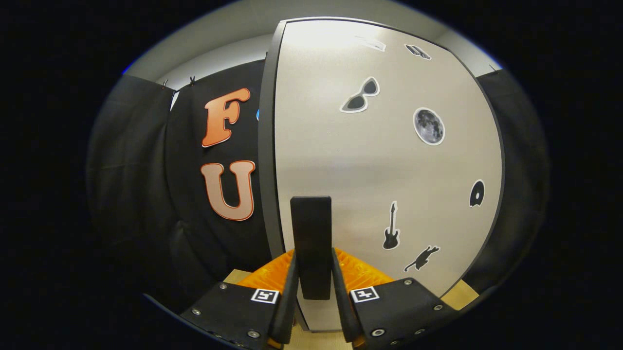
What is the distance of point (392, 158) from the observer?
140 millimetres

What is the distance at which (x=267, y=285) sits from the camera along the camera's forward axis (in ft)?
0.247

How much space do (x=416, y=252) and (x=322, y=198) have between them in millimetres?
160

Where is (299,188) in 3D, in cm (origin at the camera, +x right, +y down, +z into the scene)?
(-1.3, 1.1, 15.3)

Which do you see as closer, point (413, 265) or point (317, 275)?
point (317, 275)

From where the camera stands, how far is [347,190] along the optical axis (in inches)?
5.79

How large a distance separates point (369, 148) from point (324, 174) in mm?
52

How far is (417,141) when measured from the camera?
0.135 m

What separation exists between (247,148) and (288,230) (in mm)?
538

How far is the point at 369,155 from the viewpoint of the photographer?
14.2 centimetres

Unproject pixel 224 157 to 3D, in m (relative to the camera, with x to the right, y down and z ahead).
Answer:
(-0.389, -0.105, 0.599)

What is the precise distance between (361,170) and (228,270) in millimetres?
1002

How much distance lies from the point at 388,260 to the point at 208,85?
3.459 feet

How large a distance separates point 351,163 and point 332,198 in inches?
1.69

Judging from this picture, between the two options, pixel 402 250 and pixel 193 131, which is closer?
pixel 402 250

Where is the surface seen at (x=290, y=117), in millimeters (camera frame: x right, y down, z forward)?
(-23, -71, 148)

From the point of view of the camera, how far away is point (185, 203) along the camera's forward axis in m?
0.622

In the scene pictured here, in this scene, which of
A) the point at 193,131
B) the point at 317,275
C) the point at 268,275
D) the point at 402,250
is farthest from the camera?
the point at 193,131

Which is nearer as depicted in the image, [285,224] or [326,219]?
[326,219]

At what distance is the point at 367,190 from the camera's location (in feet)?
0.476

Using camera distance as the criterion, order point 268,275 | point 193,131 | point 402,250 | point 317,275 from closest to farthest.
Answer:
point 268,275
point 317,275
point 402,250
point 193,131

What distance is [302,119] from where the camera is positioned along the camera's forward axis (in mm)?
146

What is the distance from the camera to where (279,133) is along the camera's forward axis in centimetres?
15.1
